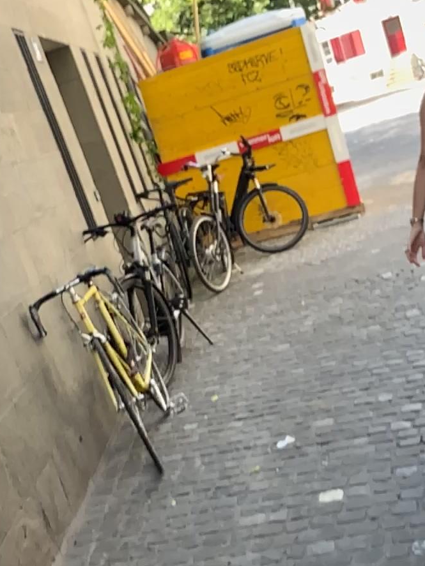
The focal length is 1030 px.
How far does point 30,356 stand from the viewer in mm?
4438

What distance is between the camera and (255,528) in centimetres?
368

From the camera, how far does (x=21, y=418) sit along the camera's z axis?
402 cm

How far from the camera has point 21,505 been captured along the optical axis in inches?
146

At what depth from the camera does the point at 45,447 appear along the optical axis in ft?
13.8
